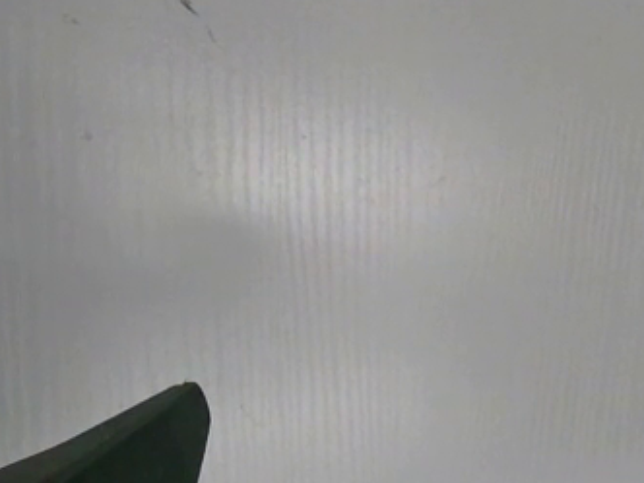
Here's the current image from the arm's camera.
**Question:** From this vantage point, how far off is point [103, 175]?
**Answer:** 24.4 centimetres

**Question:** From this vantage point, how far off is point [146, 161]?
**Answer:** 24.8 centimetres

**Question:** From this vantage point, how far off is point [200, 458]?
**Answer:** 14.9 centimetres

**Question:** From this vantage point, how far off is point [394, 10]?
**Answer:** 26.5 centimetres

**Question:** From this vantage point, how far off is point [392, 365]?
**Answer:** 28.5 centimetres

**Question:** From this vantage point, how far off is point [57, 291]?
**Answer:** 24.5 centimetres

